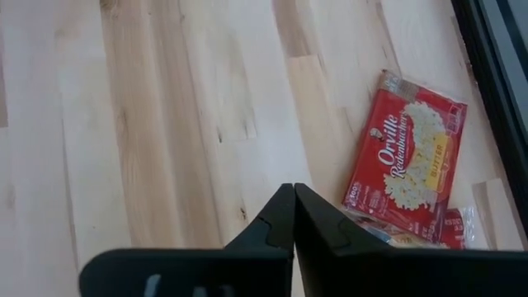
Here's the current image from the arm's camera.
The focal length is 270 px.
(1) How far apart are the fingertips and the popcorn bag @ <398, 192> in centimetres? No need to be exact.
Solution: approx. 20 centimeters
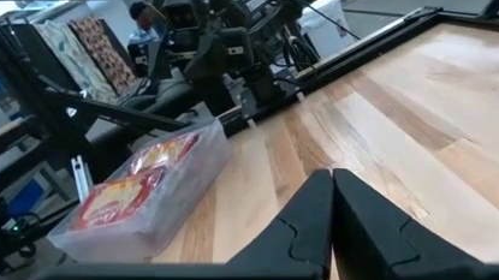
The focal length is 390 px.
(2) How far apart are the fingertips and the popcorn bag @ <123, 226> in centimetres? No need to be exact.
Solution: approx. 44 centimeters
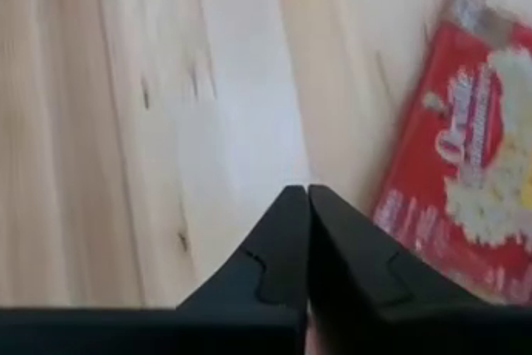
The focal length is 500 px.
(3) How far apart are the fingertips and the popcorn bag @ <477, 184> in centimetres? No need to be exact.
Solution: approx. 20 centimeters
